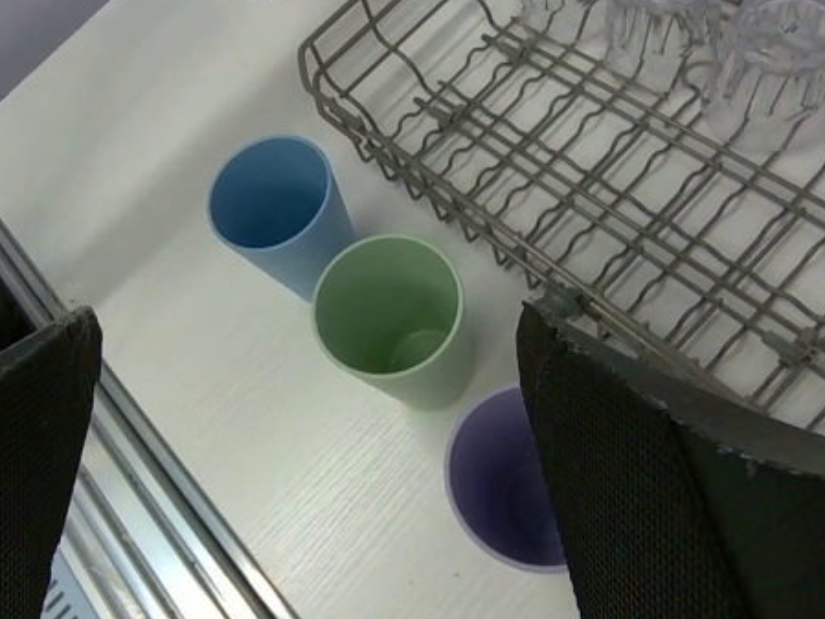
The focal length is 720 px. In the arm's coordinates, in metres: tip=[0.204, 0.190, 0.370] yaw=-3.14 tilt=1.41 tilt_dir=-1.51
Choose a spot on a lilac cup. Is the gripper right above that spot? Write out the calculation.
Lilac cup: pixel (495, 482)
Where the gripper would land: (474, 511)
Offset right in the picture ≈ 0.006 m
Offset up in the picture ≈ 0.025 m
Picture right, in the arm's axes = (cos(yaw), sin(yaw)) = (cos(-3.14), sin(-3.14)) = (-1.000, -0.002)
Picture up, in the arm's axes = (-sin(yaw), cos(yaw)) = (0.002, -1.000)
Move = offset right × picture right + offset up × picture up = 0.006 × (-1.000, -0.002) + 0.025 × (0.002, -1.000) = (-0.006, -0.025) m
Target = tip + move = (0.204, 0.190) + (-0.006, -0.025) = (0.198, 0.165) m
Distance to move = √((-0.006)² + (-0.025)²) = 0.026 m
Lined up (within 0.02 m)? 0.026 ≥ 0.02, so no
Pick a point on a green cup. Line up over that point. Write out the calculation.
Green cup: pixel (388, 298)
Where the gripper would land: (474, 511)
Offset right in the picture ≈ -0.044 m
Offset up in the picture ≈ 0.137 m
Picture right, in the arm's axes = (cos(yaw), sin(yaw)) = (cos(-3.14), sin(-3.14)) = (-1.000, -0.002)
Picture up, in the arm's axes = (-sin(yaw), cos(yaw)) = (0.002, -1.000)
Move = offset right × picture right + offset up × picture up = -0.044 × (-1.000, -0.002) + 0.137 × (0.002, -1.000) = (0.044, -0.137) m
Target = tip + move = (0.204, 0.190) + (0.044, -0.137) = (0.248, 0.053) m
Distance to move = √(0.044² + (-0.137)²) = 0.144 m
Already lined up (within 0.02 m)? 0.144 ≥ 0.02, so no
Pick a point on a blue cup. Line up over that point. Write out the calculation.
Blue cup: pixel (274, 204)
Where the gripper would land: (474, 511)
Offset right in the picture ≈ -0.123 m
Offset up in the picture ≈ 0.221 m
Picture right, in the arm's axes = (cos(yaw), sin(yaw)) = (cos(-3.14), sin(-3.14)) = (-1.000, -0.002)
Picture up, in the arm's axes = (-sin(yaw), cos(yaw)) = (0.002, -1.000)
Move = offset right × picture right + offset up × picture up = -0.123 × (-1.000, -0.002) + 0.221 × (0.002, -1.000) = (0.123, -0.221) m
Target = tip + move = (0.204, 0.190) + (0.123, -0.221) = (0.327, -0.031) m
Distance to move = √(0.123² + (-0.221)²) = 0.253 m
Already lined up (within 0.02 m)? 0.253 ≥ 0.02, so no
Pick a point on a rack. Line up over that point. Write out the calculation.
Rack: pixel (745, 270)
Where the gripper would land: (474, 511)
Offset right in the picture ≈ 0.177 m
Offset up in the picture ≈ 0.148 m
Picture right, in the arm's axes = (cos(yaw), sin(yaw)) = (cos(-3.14), sin(-3.14)) = (-1.000, -0.002)
Picture up, in the arm's axes = (-sin(yaw), cos(yaw)) = (0.002, -1.000)
Move = offset right × picture right + offset up × picture up = 0.177 × (-1.000, -0.002) + 0.148 × (0.002, -1.000) = (-0.177, -0.148) m
Target = tip + move = (0.204, 0.190) + (-0.177, -0.148) = (0.027, 0.042) m
Distance to move = √((-0.177)² + (-0.148)²) = 0.231 m
Already lined up (within 0.02 m)? 0.231 ≥ 0.02, so no
